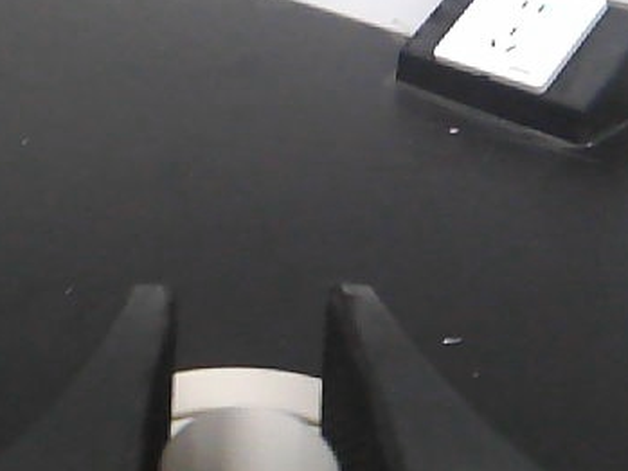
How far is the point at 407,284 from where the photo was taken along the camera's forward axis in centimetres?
43.0

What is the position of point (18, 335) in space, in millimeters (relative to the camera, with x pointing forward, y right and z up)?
(384, -128, -43)

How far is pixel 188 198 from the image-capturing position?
0.492 meters

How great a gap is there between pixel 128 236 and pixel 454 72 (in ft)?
0.891

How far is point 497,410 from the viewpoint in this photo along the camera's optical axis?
1.184 ft

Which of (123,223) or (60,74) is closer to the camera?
(123,223)

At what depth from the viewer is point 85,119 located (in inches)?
22.67

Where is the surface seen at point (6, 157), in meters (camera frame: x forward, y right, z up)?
(0.524, -0.186, 0.047)

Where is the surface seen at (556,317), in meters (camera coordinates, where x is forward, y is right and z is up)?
(0.415, 0.108, -0.036)

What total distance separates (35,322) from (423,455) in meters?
0.337

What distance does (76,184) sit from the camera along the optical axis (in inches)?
19.69

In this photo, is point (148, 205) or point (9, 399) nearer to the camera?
point (9, 399)

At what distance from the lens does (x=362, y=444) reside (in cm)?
10.0

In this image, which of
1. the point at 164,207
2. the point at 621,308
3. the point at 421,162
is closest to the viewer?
the point at 621,308

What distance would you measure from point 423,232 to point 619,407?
139 millimetres

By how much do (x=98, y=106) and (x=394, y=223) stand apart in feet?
0.775

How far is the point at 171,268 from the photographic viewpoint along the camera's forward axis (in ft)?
1.417

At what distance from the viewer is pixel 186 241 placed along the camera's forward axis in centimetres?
45.4

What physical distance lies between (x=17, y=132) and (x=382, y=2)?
34.4 centimetres

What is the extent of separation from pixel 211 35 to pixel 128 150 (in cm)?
22.2

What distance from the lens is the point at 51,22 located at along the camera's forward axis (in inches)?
29.18

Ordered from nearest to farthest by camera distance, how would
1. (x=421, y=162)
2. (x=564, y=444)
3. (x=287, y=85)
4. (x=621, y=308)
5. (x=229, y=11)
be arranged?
(x=564, y=444) < (x=621, y=308) < (x=421, y=162) < (x=287, y=85) < (x=229, y=11)

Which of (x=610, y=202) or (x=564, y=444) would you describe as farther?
(x=610, y=202)
